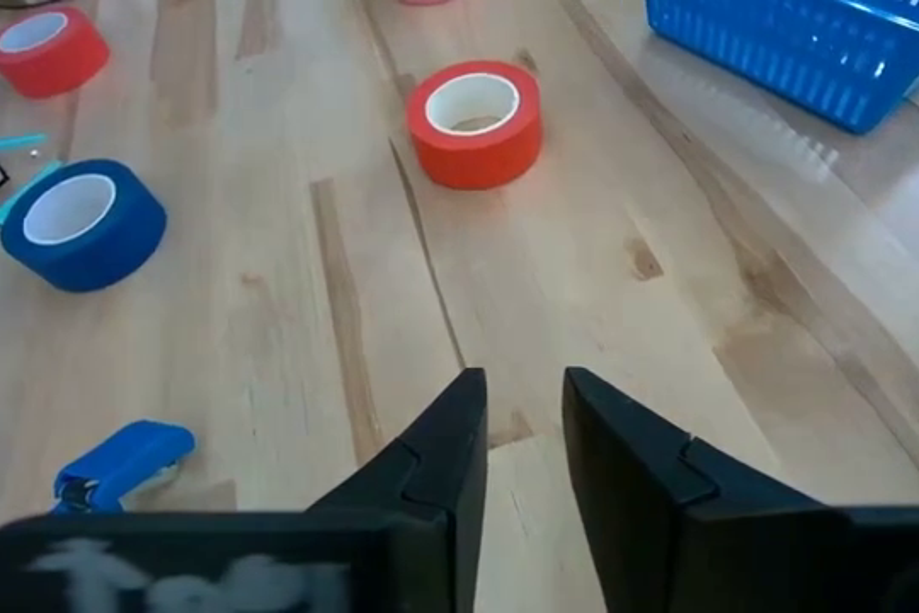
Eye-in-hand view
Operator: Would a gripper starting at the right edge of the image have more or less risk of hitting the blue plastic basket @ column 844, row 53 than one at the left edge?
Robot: More.
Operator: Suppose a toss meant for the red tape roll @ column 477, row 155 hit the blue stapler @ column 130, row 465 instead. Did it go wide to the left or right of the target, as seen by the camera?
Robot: Left.
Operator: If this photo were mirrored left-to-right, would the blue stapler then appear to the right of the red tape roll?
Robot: Yes.
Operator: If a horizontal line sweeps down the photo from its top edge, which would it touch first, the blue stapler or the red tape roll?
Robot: The red tape roll.
